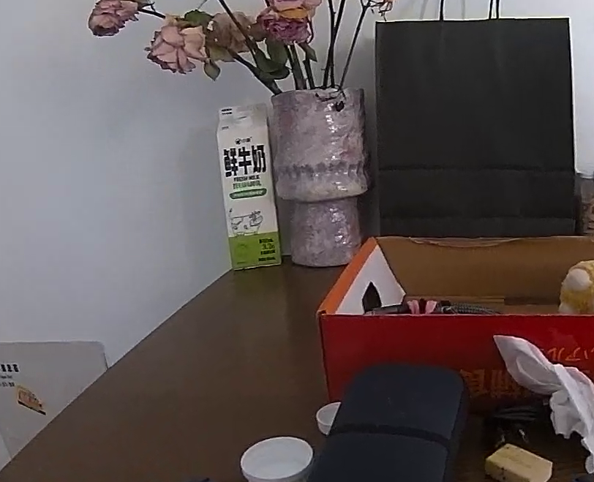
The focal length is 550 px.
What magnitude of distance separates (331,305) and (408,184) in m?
0.373

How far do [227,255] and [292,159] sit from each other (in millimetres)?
255

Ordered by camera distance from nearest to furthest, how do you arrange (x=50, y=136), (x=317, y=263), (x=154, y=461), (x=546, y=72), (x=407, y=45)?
(x=154, y=461), (x=546, y=72), (x=407, y=45), (x=317, y=263), (x=50, y=136)

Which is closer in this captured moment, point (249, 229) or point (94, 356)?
point (249, 229)

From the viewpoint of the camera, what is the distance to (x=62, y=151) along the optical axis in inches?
38.08

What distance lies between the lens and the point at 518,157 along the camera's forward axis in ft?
2.137

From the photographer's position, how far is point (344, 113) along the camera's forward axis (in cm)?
70.5

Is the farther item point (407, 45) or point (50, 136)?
point (50, 136)

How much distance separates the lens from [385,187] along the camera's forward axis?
2.331 ft

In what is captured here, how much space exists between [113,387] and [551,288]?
0.434 metres

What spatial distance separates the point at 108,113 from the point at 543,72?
2.314 ft

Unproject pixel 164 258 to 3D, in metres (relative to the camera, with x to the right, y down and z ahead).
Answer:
(-0.234, 0.025, 0.950)

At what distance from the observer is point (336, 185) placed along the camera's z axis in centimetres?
71.9

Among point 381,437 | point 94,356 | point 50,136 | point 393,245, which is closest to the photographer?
point 381,437

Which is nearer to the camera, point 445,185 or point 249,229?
point 445,185

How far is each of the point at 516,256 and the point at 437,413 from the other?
29.5cm

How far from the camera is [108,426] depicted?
0.383m

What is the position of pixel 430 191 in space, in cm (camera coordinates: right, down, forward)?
(17.0, -6.7, 69.3)

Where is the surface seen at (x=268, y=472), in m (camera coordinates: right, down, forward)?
(-0.018, 0.123, 0.276)

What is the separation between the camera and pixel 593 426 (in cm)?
25.5

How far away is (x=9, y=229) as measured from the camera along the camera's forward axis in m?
1.040

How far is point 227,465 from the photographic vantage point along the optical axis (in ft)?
1.032

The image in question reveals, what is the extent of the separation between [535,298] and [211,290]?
401 millimetres
